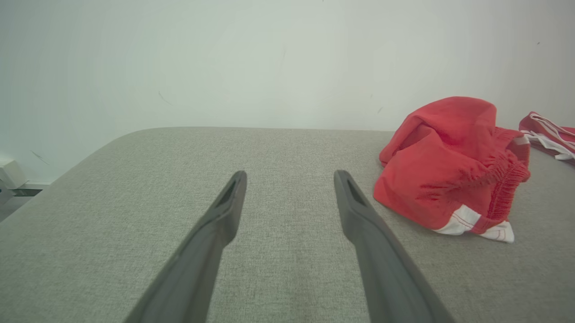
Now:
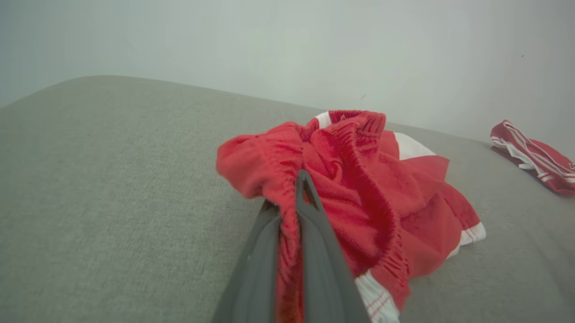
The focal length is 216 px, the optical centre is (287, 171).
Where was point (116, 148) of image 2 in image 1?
[169, 194]
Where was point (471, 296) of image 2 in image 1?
[514, 301]
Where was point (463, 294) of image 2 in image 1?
[506, 299]
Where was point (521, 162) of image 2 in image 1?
[557, 153]
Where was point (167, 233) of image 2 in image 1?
[221, 264]
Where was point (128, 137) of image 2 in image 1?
[176, 183]
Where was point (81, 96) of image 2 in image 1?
[132, 151]
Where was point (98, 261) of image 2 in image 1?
hidden
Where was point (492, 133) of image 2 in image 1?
[521, 127]
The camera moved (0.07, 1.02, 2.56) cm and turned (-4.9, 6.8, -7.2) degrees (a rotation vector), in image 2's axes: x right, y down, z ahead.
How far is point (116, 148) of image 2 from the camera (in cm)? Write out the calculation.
In image 1: (169, 194)
Lens distortion: too large to triangulate
Depth by eye ≈ 21.5 cm
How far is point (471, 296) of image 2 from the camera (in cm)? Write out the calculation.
In image 1: (514, 301)
Lens distortion: too large to triangulate
Depth by eye ≈ 17.1 cm
